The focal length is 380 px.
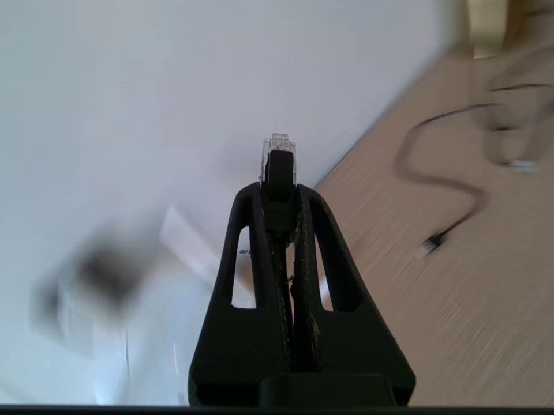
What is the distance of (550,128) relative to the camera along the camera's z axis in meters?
0.469

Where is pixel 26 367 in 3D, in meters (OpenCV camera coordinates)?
(-0.272, 0.174, 0.378)

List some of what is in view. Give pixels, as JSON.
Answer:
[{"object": "ethernet cable", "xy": [277, 158]}]

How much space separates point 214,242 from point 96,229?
0.152 meters

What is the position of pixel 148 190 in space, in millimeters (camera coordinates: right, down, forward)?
(-144, -19, 405)

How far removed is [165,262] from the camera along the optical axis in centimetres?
44.5

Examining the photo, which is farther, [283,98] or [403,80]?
[403,80]

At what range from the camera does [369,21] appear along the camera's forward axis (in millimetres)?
542

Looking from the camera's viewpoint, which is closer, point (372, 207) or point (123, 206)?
point (123, 206)

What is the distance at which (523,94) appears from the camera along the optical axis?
1.713 feet

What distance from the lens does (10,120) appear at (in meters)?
0.305

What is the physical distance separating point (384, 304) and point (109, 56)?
0.375 meters

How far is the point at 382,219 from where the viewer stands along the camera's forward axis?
1.588 feet

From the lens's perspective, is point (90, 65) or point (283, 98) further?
point (283, 98)

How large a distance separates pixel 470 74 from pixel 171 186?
0.481 metres

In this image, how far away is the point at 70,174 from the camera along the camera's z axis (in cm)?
34.9

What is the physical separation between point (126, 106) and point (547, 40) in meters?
0.589

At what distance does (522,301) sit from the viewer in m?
0.360
